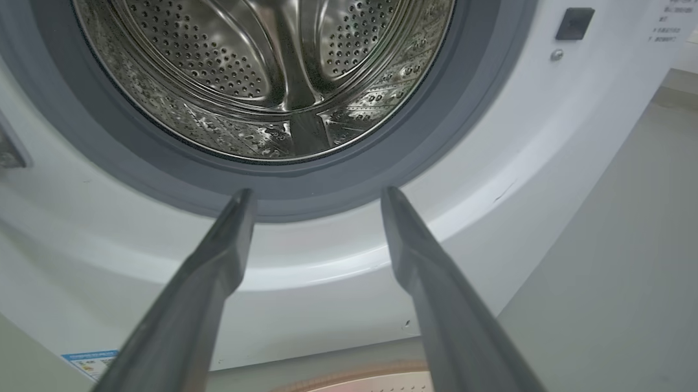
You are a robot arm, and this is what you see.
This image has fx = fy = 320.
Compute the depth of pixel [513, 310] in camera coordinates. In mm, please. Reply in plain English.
Depth: 585 millimeters.
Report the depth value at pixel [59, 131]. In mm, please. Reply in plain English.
It's roughly 196 millimeters from the lens.
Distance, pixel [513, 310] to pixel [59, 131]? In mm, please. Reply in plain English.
About 666 millimeters, straight-line.
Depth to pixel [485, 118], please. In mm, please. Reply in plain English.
Looks like 272 millimeters.
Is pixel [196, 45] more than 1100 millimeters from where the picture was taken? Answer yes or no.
No.
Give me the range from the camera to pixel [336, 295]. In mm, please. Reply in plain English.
Pixel [336, 295] sits about 375 millimeters away.
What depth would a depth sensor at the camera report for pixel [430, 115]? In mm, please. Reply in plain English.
Maybe 281 millimeters.
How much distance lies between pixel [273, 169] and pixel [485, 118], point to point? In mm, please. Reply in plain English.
About 210 millimeters, straight-line.
